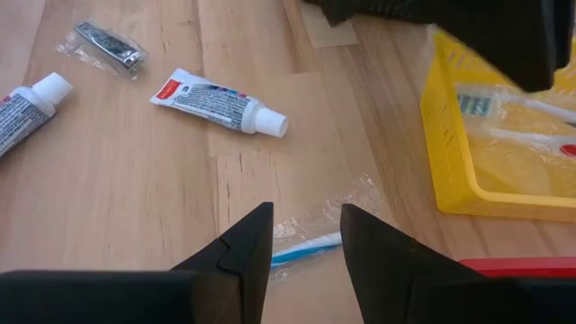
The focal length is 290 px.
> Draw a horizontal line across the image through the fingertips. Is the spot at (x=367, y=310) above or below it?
below
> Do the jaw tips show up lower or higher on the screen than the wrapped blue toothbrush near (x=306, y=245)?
higher
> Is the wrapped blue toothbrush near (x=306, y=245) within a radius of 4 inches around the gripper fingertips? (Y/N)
Y
